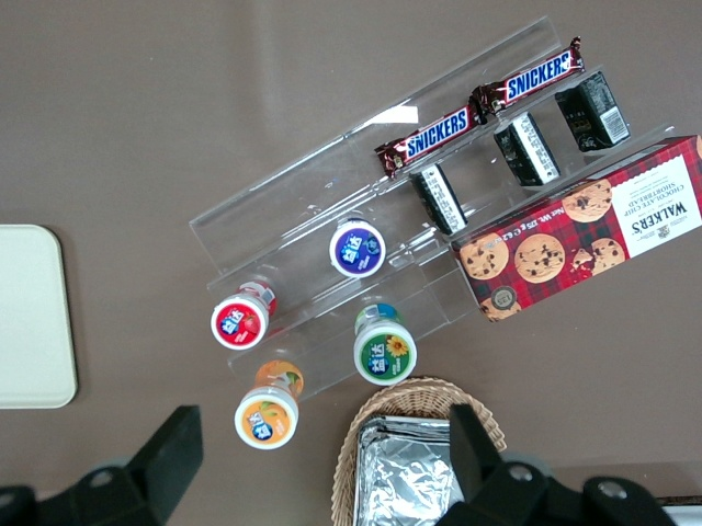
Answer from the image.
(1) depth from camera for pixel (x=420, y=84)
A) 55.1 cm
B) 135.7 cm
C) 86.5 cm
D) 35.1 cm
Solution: A
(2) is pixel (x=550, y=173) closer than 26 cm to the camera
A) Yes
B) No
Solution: B
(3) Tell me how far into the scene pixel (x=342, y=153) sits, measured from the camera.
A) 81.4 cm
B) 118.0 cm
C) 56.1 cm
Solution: C
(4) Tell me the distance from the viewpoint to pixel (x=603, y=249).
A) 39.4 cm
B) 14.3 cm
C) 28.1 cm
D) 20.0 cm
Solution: A
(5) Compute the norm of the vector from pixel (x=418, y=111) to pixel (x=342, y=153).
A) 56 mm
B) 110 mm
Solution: B
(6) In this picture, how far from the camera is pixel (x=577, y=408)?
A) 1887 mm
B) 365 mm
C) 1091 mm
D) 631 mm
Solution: D
